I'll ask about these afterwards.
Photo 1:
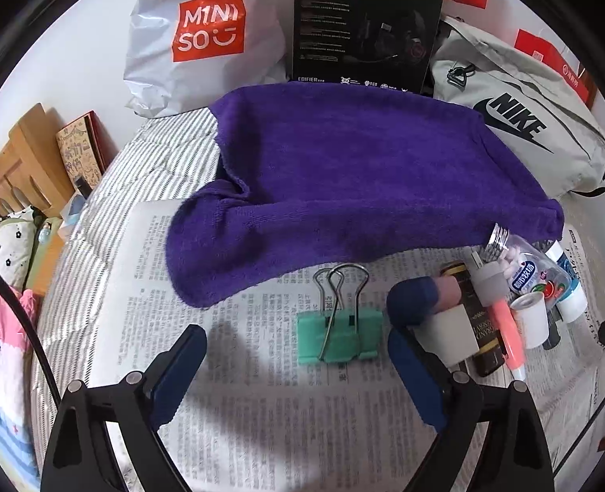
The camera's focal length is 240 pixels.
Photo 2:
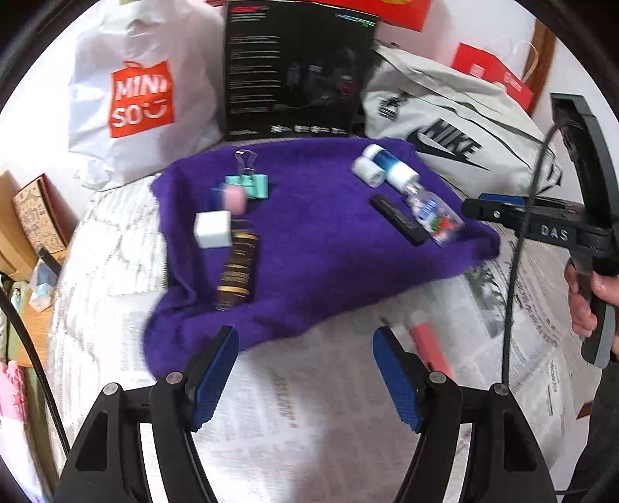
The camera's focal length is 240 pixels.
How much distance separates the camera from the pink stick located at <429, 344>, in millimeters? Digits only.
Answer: 170
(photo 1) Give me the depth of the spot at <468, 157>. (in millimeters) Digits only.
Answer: 224
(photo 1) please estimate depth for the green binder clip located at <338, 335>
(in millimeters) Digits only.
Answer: 107
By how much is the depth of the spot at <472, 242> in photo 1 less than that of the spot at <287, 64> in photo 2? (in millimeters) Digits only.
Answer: 85
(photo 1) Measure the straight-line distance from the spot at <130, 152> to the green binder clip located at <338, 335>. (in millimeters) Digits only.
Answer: 307
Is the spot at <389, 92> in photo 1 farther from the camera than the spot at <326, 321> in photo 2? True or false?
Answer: true
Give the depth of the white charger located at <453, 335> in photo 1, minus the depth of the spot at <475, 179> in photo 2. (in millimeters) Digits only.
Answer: -197
